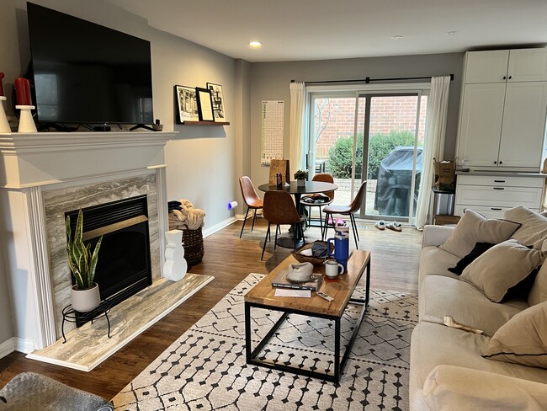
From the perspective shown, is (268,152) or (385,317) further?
(268,152)

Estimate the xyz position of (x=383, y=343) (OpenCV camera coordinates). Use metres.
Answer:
(0.73, 0.92, 2.69)

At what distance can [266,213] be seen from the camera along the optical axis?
4480 millimetres

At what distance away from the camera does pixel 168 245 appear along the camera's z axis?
375 centimetres

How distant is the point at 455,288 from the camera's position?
244cm

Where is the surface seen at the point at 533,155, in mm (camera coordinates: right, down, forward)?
(3193, -616, 4980)

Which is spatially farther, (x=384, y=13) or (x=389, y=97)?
(x=389, y=97)

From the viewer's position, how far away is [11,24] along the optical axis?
2557 mm

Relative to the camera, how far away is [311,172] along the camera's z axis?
658cm

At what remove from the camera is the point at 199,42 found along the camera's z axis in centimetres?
490

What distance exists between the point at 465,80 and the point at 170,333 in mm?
4557

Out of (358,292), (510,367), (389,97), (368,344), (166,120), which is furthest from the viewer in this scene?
(389,97)

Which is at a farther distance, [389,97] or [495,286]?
[389,97]

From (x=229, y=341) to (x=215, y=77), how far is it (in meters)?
3.89

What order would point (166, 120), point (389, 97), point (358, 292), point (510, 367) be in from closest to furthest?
point (510, 367)
point (358, 292)
point (166, 120)
point (389, 97)

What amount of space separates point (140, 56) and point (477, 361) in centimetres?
331

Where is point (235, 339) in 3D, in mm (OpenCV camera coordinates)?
(-260, 911, 2748)

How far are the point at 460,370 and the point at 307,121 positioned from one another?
5350mm

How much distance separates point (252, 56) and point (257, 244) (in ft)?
8.92

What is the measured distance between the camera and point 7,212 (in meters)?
2.49

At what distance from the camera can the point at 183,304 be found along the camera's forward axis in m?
3.33

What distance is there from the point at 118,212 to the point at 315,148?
12.7 ft

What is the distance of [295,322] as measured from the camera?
3000mm
